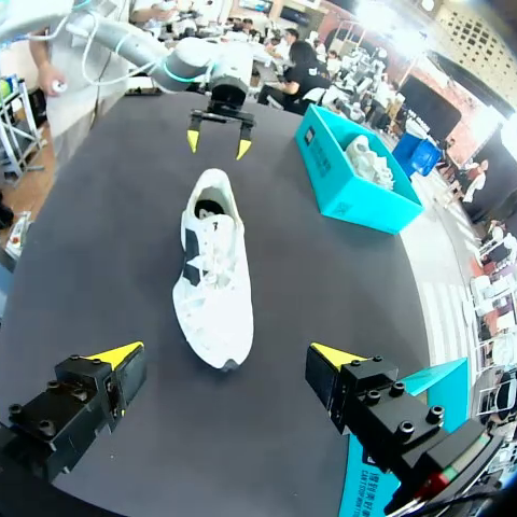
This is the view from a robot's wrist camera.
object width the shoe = 9.2 cm
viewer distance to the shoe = 29.1 cm
